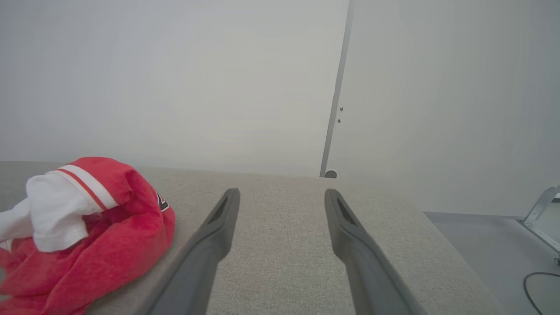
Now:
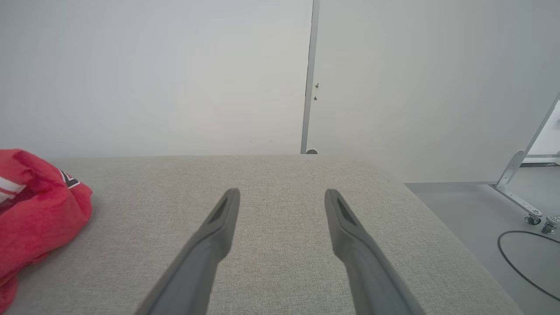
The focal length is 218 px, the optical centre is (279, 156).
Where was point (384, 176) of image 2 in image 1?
[408, 210]
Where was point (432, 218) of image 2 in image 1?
[459, 262]
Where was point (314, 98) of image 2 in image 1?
[338, 120]
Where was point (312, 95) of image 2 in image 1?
[336, 117]
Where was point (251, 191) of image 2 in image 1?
[273, 217]
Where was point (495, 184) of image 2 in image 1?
[522, 220]
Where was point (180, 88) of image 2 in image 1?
[208, 104]
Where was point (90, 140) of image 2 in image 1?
[119, 147]
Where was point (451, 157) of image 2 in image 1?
[477, 189]
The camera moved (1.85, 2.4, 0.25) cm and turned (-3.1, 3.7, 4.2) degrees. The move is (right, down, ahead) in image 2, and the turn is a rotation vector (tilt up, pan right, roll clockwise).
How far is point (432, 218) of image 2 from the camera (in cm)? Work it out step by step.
In image 1: (459, 262)
Lens distortion: too large to triangulate
Depth ≈ 34.7 cm
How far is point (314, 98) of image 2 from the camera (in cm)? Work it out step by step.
In image 1: (338, 120)
Lens distortion: small
Corrected for the turn = (338, 120) rotated by (3.1, -3.7, -4.2) degrees = (320, 105)
Parallax in y = 105 − 98 = 7 px, too small to triangulate
Depth ≈ 69.7 cm
